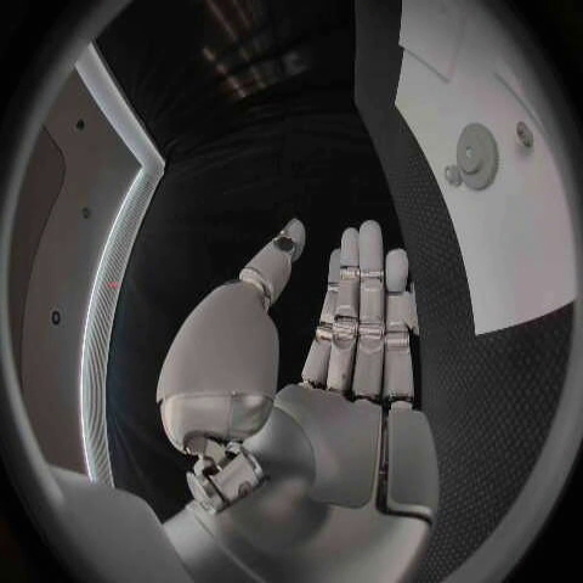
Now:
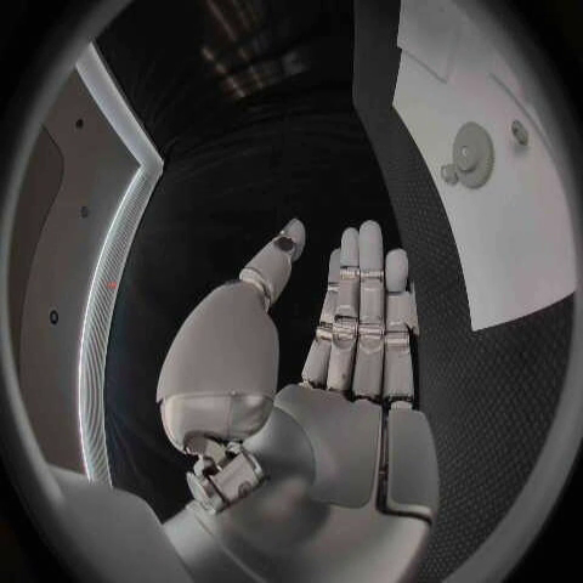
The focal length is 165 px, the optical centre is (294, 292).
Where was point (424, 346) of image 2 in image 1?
[425, 347]
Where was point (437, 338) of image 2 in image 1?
[439, 339]
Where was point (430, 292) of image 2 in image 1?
[432, 293]
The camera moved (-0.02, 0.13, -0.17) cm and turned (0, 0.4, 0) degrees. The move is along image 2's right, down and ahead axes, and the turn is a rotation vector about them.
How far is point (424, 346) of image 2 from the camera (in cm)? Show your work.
Match in image 1: (425, 347)
Lens distortion: too large to triangulate
Depth by eye: about 24.6 cm
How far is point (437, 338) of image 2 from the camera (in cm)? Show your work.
Match in image 1: (439, 339)
Lens distortion: too large to triangulate
Depth by eye: about 20.4 cm
